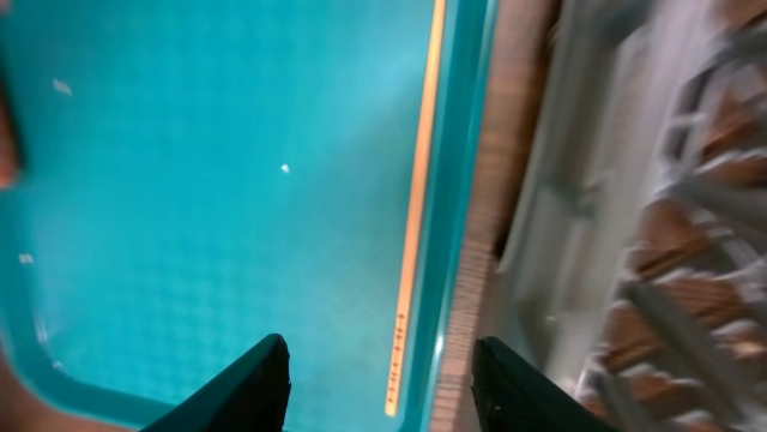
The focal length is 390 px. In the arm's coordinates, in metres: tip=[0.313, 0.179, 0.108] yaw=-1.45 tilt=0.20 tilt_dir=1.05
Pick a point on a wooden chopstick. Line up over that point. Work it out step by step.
Wooden chopstick: pixel (417, 191)
Spot straight below the gripper: (416, 213)
Offset right in the picture ≈ -0.001 m
Offset up in the picture ≈ 0.012 m
Picture right, in the arm's axes = (cos(yaw), sin(yaw)) = (cos(-1.45), sin(-1.45)) = (0.121, -0.993)
Picture up, in the arm's axes = (-sin(yaw), cos(yaw)) = (0.993, 0.121)
Move = offset right · picture right + offset up · picture up = -0.001 · (0.121, -0.993) + 0.012 · (0.993, 0.121) = (0.012, 0.002) m
Goal = tip + move = (0.313, 0.179) + (0.012, 0.002) = (0.325, 0.181) m
Distance to move = √(0.012² + 0.002²) = 0.012 m
Lined up before moving (within 0.02 m)? 0.012 < 0.02, so yes
